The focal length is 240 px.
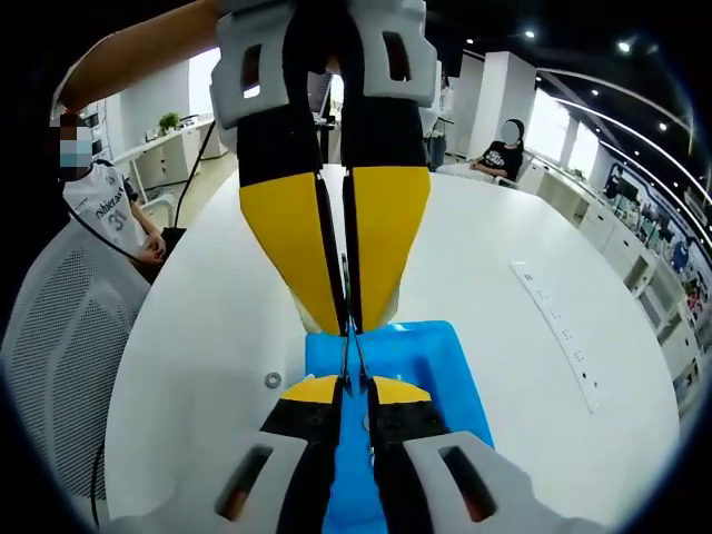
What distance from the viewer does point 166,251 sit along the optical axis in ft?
2.010

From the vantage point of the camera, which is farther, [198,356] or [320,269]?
[198,356]

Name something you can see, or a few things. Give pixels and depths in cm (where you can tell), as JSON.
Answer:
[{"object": "mesh office chair", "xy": [56, 335]}, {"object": "container", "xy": [445, 378], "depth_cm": 17.7}]

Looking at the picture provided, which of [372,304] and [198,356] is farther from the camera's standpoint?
[198,356]

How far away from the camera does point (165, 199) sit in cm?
71.1

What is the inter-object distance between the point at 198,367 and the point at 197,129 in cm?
380.2

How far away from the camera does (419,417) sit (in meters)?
0.069

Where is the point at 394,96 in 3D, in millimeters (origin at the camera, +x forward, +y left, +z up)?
(54, -11, 51)

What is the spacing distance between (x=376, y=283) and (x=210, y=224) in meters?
0.413

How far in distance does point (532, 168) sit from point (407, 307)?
3106 millimetres

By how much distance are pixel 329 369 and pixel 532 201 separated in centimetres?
92.0

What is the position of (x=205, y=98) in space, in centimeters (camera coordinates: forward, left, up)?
(275.8, 282.1, 321.5)

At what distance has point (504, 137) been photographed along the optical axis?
1589 millimetres

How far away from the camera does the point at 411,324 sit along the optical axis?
7.35 inches

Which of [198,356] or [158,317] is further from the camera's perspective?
[158,317]

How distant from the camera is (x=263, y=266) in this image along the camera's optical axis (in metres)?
0.294

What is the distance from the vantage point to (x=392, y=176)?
57 mm

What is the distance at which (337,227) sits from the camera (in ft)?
1.240
